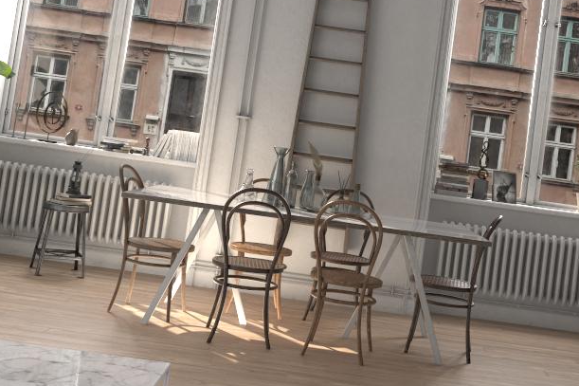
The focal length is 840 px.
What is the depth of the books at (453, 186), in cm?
695.5
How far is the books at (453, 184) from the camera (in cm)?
697.2
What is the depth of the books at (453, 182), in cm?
697.4
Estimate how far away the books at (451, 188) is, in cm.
695.4
